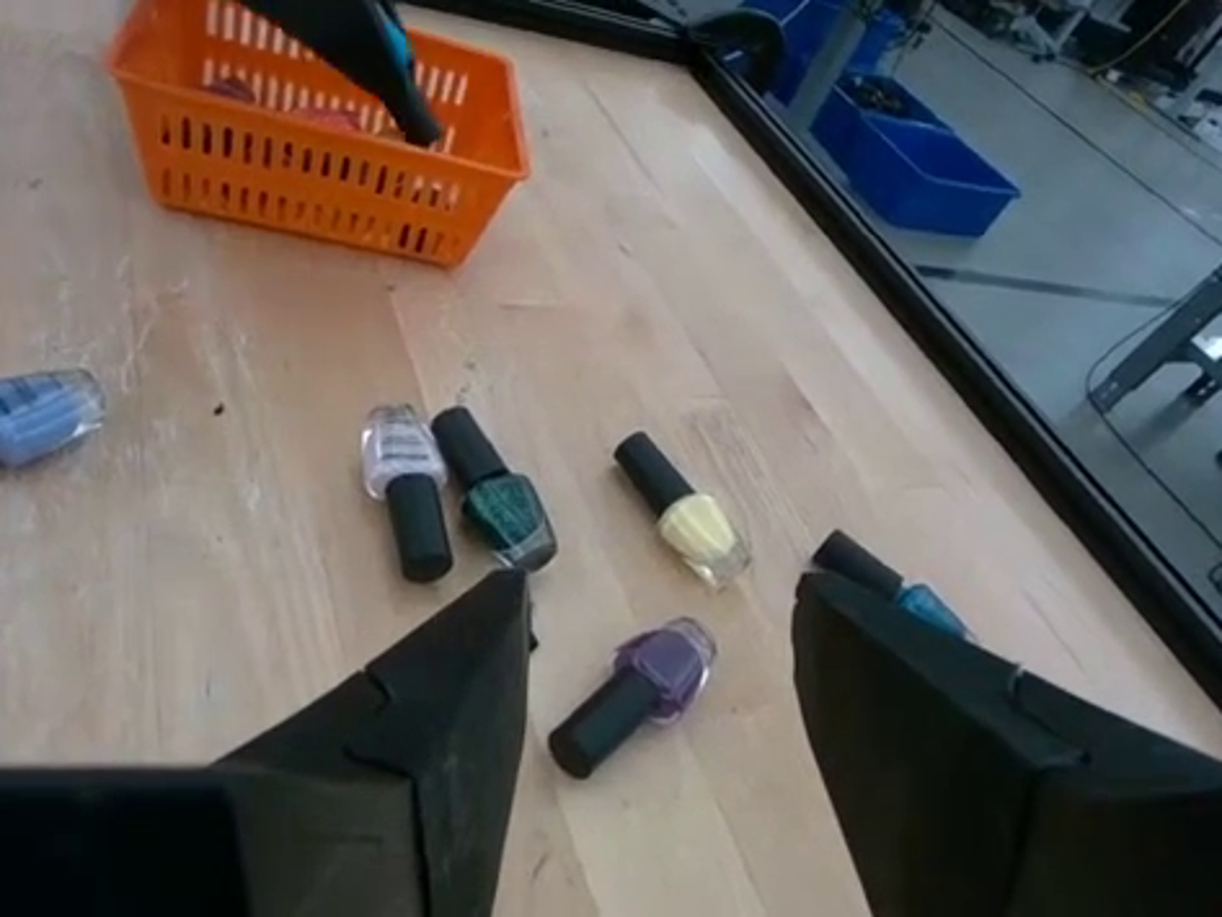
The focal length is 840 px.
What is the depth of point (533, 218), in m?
0.419
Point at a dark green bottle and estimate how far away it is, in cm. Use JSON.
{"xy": [505, 512], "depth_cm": 26.1}
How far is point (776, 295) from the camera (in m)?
0.453
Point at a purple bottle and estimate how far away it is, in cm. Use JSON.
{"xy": [660, 667], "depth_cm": 24.1}
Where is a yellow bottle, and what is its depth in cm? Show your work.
Position in the image: (701, 533)
Edge pixels: (620, 443), (736, 572)
Apparent span = √((736 - 620)² + (572 - 443)²) = 173 px
True span ≈ 6.2 cm
Distance from the camera = focal length · true span / apparent span = 840 · 6.2 / 173 = 30.1 cm
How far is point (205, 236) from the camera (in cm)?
32.3
